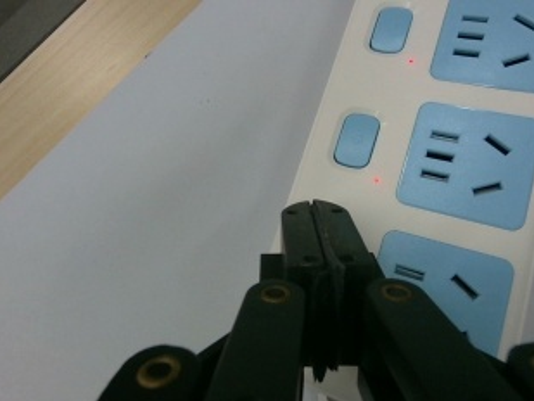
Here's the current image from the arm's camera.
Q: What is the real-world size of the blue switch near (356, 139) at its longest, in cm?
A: Around 1.8 centimeters.
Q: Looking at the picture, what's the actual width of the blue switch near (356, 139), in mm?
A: Around 11 millimeters.
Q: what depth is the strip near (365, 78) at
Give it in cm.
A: Around 12.3 centimeters.
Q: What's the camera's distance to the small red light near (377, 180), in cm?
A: Around 11.3 centimeters.
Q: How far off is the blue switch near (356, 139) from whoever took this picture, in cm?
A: Around 11.8 centimeters.
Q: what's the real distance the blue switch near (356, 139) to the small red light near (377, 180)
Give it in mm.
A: Around 15 millimeters.
